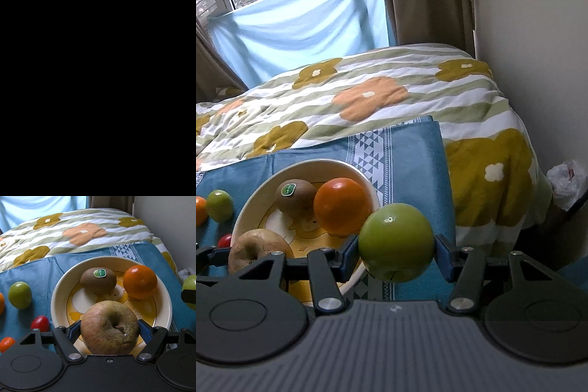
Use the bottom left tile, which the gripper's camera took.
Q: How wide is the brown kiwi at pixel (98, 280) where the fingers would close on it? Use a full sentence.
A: The estimated width of the brown kiwi at pixel (98, 280) is 65mm.
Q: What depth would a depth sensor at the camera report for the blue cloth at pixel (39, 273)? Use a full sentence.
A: The photo places the blue cloth at pixel (39, 273) at a depth of 246mm.
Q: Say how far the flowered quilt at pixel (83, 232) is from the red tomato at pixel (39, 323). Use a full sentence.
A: As the crow flies, the flowered quilt at pixel (83, 232) to the red tomato at pixel (39, 323) is 694mm.
